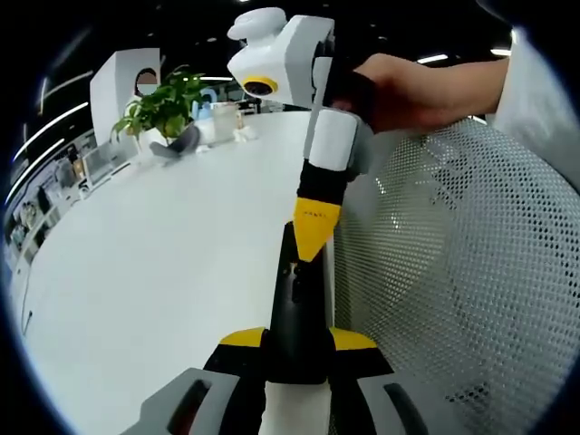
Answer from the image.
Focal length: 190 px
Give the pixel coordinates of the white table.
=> x=153, y=273
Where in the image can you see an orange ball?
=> no orange ball visible
